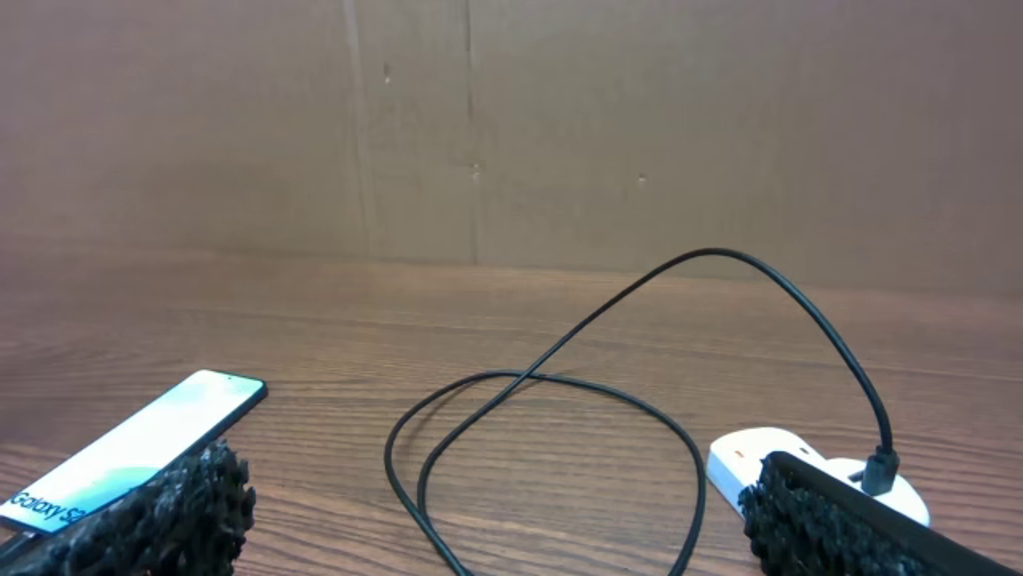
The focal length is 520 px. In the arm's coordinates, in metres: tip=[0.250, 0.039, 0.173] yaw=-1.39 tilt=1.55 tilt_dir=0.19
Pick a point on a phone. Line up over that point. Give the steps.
Phone: at (168, 431)
Going straight down, the gripper lands: below the image
Offset right in the image ≈ -0.252 m
Offset up in the image ≈ 0.216 m
Image right, in the arm's axes = (cos(yaw), sin(yaw)) = (cos(-1.39), sin(-1.39)) = (0.180, -0.984)
Image up, in the arm's axes = (-sin(yaw), cos(yaw)) = (0.984, 0.180)
Move = offset right × image right + offset up × image up = -0.252 × (0.180, -0.984) + 0.216 × (0.984, 0.180) = (0.167, 0.287) m
Goal = tip + move = (0.250, 0.039) + (0.167, 0.287) = (0.417, 0.326) m
Distance to move = √(0.167² + 0.287²) = 0.332 m
Lined up to begin with (within 0.02 m)? 0.332 ≥ 0.02, so no
